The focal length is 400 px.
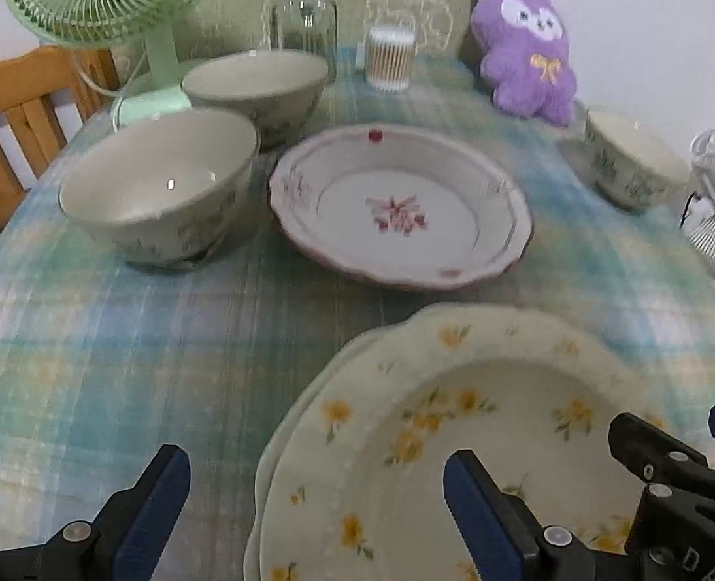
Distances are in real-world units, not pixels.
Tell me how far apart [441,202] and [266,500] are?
236 millimetres

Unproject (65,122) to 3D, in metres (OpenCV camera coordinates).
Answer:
(-0.486, -0.315, 0.517)

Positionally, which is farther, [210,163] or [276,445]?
[210,163]

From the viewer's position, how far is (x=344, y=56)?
0.496 metres

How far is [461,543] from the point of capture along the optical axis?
145mm

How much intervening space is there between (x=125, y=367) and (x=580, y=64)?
2.348 feet

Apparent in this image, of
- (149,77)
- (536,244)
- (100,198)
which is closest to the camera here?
(100,198)

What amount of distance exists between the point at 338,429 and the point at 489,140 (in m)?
0.349

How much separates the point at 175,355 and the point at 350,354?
0.102m

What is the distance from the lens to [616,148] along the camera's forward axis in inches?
11.19

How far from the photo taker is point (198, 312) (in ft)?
0.727

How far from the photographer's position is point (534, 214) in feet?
1.013

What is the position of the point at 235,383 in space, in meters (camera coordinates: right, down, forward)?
(-0.062, 0.047, 0.196)

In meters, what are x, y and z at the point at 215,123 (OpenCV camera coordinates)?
(-0.091, -0.114, 0.240)

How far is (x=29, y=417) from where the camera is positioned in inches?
6.55

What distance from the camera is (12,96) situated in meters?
0.424

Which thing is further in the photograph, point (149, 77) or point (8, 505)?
point (149, 77)

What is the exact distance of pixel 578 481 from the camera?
0.160m

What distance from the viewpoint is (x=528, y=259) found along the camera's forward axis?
0.272 m

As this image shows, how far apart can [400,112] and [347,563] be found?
404mm

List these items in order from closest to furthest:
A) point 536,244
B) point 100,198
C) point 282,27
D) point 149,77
1. point 100,198
2. point 536,244
3. point 282,27
4. point 149,77

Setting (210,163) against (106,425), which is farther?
(210,163)

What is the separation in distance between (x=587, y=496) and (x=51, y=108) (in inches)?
32.34
